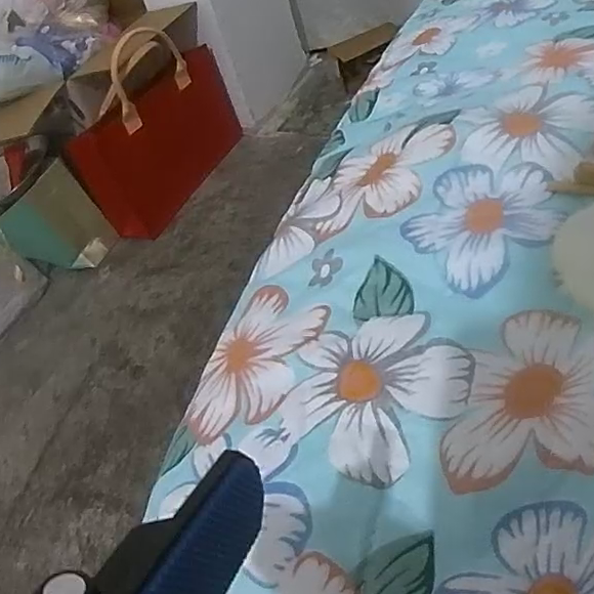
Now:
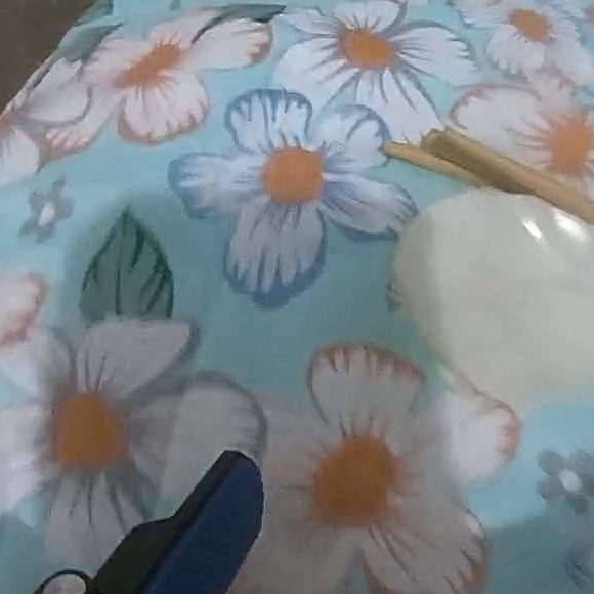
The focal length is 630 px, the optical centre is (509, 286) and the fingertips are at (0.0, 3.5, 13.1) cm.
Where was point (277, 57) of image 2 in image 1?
[460, 145]
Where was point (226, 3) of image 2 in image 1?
[421, 117]
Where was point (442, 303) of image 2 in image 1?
[591, 276]
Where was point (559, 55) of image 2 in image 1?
out of view
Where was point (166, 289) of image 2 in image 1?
[408, 297]
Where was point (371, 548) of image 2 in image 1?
[541, 429]
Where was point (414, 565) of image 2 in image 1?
[571, 438]
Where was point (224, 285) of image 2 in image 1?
[446, 289]
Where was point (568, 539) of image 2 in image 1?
out of view
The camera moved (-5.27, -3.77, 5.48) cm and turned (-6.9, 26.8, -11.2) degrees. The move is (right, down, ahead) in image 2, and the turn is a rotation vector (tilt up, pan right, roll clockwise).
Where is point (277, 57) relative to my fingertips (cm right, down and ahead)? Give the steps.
Match in image 1: (460, 145)
Lens distortion: too large to triangulate
Depth ≈ 16.6 cm
Right of the camera ≈ -6.8 cm
Down from the camera ≈ -6.6 cm
Offset = (right, down, depth) - fingertips = (-6.8, -6.6, 16.6) - (0.0, 3.5, 13.1) = (-6.8, -10.1, 3.5) cm
Between the fingers? no
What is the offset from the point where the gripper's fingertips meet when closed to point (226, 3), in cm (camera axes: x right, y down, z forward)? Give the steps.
Match in image 1: (421, 117)
Lens distortion: too large to triangulate
Depth ≈ 17.7 cm
Right of the camera ≈ -9.3 cm
Down from the camera ≈ -9.3 cm
Offset = (right, down, depth) - fingertips = (-9.3, -9.3, 17.7) - (0.0, 3.5, 13.1) = (-9.3, -12.8, 4.6) cm
Between the fingers? no
